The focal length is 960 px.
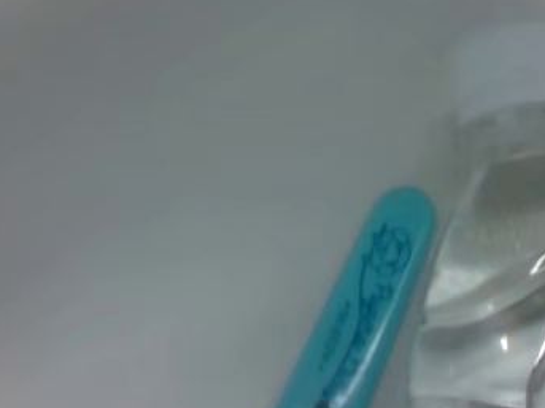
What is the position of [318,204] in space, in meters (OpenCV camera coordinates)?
(0.010, 0.000, 0.218)

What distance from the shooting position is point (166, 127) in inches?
8.98

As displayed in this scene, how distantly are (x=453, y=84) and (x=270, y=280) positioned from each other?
2.43 inches

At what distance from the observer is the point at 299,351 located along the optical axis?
211 mm

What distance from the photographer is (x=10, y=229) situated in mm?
227

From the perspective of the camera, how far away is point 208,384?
0.212 meters

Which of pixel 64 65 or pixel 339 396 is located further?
pixel 64 65

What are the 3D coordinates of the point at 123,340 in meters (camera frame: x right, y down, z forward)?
(-0.033, 0.030, 0.217)

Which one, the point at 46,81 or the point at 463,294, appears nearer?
the point at 463,294

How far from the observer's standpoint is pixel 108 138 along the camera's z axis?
229 millimetres

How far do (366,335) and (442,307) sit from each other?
0.018 metres

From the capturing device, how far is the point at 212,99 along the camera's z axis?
22.8cm

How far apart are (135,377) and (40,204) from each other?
4.7 cm

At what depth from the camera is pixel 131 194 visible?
0.739ft

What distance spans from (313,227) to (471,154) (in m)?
0.039

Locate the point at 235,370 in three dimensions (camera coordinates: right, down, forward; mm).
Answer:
(-8, 36, 212)

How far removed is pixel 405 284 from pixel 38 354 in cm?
8.3

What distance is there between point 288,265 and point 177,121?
0.044 metres

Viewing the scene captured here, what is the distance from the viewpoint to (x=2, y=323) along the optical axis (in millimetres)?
222

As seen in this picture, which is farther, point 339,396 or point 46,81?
point 46,81

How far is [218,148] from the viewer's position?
0.225 meters
